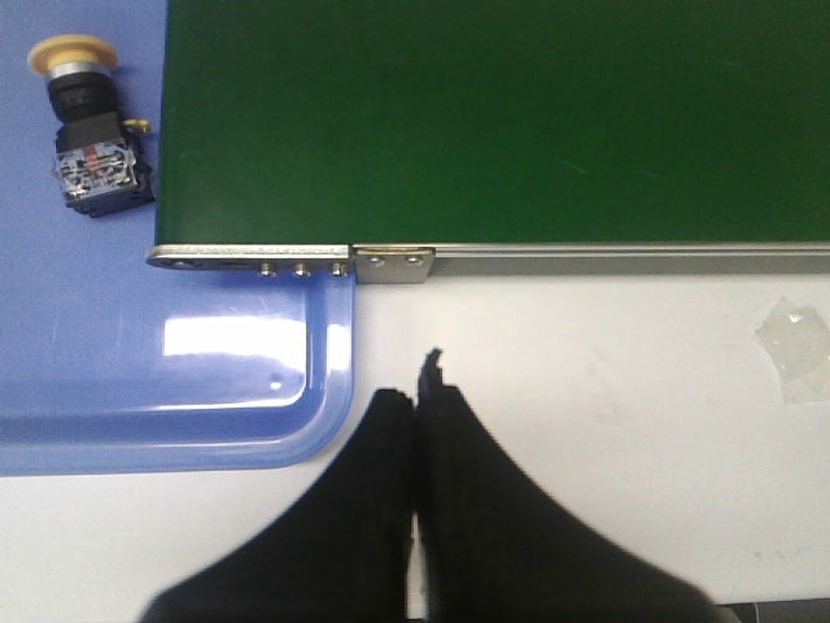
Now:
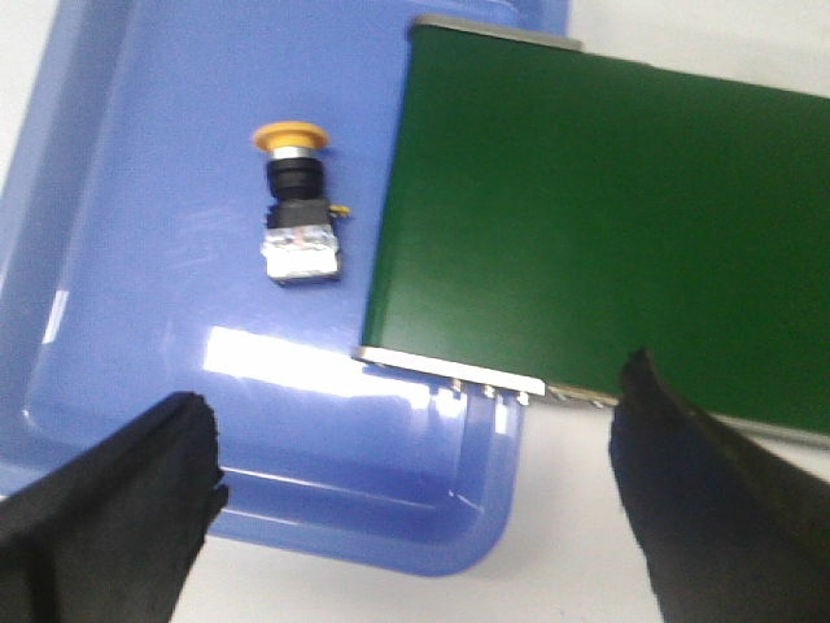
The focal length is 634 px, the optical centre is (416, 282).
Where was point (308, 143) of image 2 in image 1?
[89, 57]
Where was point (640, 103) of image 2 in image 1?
out of view
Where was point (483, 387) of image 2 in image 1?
[294, 266]
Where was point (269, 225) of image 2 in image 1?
[58, 150]
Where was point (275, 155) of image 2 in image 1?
[54, 74]
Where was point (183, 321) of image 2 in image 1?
out of view
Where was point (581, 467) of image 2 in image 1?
[430, 342]
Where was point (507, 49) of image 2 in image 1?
out of view
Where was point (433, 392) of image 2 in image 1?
[267, 297]
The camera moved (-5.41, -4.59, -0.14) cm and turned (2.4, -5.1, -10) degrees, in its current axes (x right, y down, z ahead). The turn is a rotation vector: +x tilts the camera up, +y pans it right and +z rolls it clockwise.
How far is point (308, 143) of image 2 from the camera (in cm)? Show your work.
Same point in image 1: (89, 57)
Lens distortion: small
Without the rotation = (89, 57) rotated by (-2.4, 5.1, 10) degrees = (200, 49)
Shift in x = 200 - 308 = -108 px
Pixels from centre = 200 - 416 = -216 px
Depth = (focal length * move right - pixels from centre * move ahead) / shift = (634 * (-5.41) - (-216) * (-0.14)) / (-108) = (-3429.94 - 30.24) / (-108) = -3460.18 / (-108) = 32.0 cm
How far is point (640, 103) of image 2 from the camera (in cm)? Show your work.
Same point in image 1: out of view, so can't triangulate
Estimated depth ~ 29.0 cm
